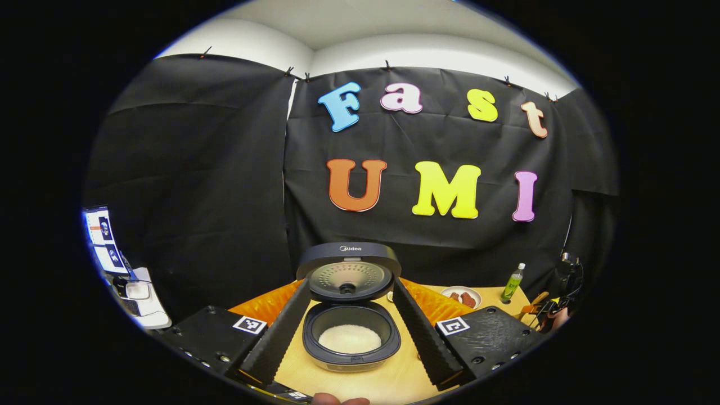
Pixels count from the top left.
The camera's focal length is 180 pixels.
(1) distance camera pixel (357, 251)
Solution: 30 cm or so.
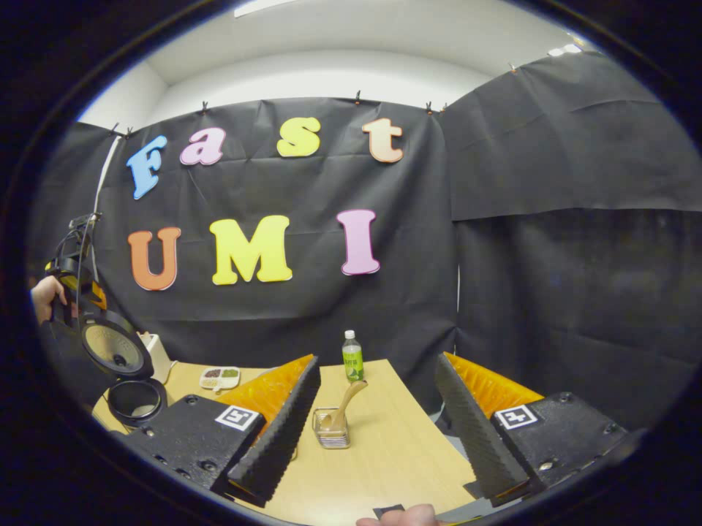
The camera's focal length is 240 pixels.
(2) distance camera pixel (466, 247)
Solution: 97 cm or so.
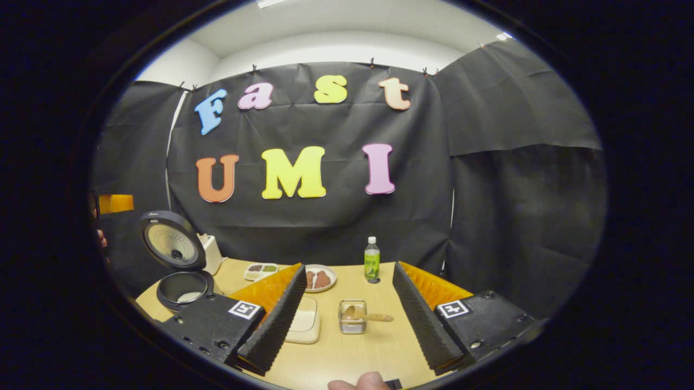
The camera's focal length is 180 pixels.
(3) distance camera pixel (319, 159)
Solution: 90 cm or so.
